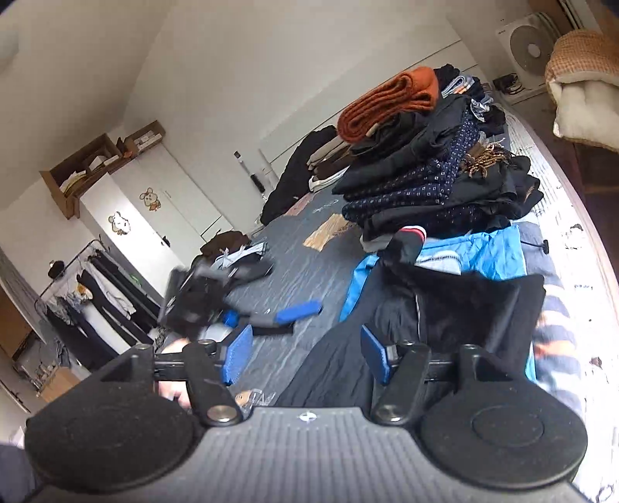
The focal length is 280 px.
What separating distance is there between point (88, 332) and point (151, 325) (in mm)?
669

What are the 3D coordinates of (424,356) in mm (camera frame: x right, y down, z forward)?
(36, 29, 79)

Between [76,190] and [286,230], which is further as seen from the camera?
[76,190]

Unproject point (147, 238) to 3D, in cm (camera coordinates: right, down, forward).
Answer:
(-152.6, -22.7, 249.6)

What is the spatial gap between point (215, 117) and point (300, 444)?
2677mm

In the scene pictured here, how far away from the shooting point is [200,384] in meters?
0.07

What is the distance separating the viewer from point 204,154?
103.00 inches

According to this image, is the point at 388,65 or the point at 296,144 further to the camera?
the point at 296,144

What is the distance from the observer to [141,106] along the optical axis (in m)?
2.49

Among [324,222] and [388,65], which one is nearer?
[324,222]

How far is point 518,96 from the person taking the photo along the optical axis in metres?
0.88

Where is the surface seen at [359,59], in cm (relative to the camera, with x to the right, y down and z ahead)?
(32.1, -122.9, 142.2)

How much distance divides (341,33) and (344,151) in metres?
0.83

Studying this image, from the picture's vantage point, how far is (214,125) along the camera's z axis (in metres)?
2.31

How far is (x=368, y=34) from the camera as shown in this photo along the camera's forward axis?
4.205 ft

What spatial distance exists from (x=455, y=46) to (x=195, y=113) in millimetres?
2215

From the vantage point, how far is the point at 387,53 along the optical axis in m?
1.30

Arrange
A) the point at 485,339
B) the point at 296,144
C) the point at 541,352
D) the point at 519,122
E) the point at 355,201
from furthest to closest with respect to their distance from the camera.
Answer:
the point at 296,144 → the point at 519,122 → the point at 355,201 → the point at 541,352 → the point at 485,339

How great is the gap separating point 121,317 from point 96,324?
32.6 cm

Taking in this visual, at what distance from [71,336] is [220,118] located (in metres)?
2.38

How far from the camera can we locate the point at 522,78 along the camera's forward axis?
860 millimetres

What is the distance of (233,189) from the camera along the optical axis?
2.76 m

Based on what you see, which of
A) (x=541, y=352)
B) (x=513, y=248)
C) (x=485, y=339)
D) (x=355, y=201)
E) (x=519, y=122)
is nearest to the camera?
(x=485, y=339)
